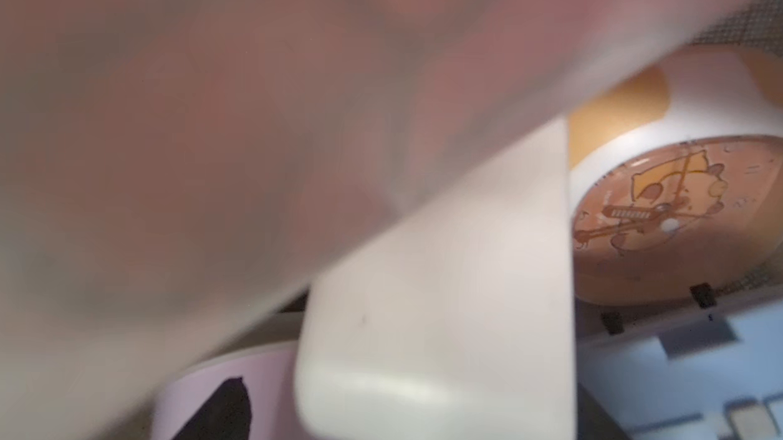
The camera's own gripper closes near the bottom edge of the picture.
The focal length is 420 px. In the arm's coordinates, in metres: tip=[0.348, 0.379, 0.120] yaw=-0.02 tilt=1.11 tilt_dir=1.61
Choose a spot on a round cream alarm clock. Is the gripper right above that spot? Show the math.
Round cream alarm clock: at (698, 152)
Spot straight below the gripper: (405, 421)
Gap right in the image ≈ 0.095 m
Gap up in the image ≈ 0.071 m
Image right, in the arm's axes = (cos(yaw), sin(yaw)) = (cos(-0.02), sin(-0.02)) = (1.000, -0.020)
Image up, in the arm's axes = (-sin(yaw), cos(yaw)) = (0.020, 1.000)
Move = gap right * image right + gap up * image up = 0.095 * (1.000, -0.020) + 0.071 * (0.020, 1.000) = (0.096, 0.069) m
Target = tip + move = (0.348, 0.379) + (0.096, 0.069) = (0.444, 0.448) m
Length of the move = sqrt(0.096^2 + 0.069^2) = 0.118 m
Lined up (within 0.02 m)? 0.118 >= 0.02, so no
